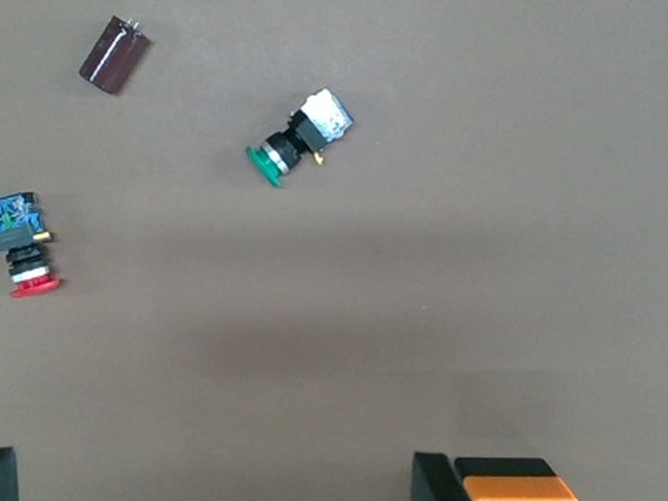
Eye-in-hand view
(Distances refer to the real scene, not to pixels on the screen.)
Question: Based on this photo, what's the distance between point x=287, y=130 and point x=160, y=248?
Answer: Roughly 13.8 centimeters.

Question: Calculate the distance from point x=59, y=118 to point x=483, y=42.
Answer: Roughly 32.9 centimeters.

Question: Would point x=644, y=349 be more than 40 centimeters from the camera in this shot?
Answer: Yes.

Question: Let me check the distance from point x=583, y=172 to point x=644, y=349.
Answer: Roughly 15.3 centimeters.

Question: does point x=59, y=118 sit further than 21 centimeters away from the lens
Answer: Yes.

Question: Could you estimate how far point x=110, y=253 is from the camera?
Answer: Roughly 52.1 centimeters.

